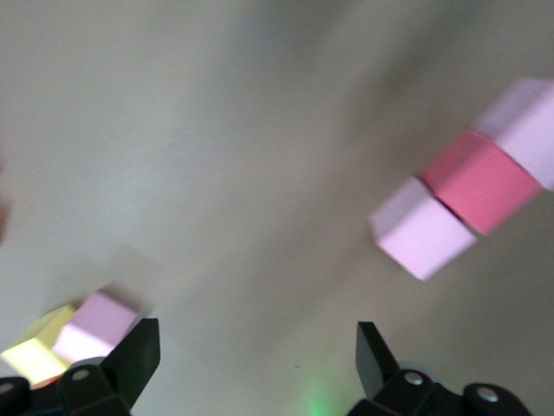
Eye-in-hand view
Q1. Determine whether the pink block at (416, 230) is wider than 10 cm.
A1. No.

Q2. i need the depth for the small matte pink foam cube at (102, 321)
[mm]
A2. ~415 mm.

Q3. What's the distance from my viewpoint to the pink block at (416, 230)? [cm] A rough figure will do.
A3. ~30 cm.

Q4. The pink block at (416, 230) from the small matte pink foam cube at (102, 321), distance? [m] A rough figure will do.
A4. ~0.38 m.

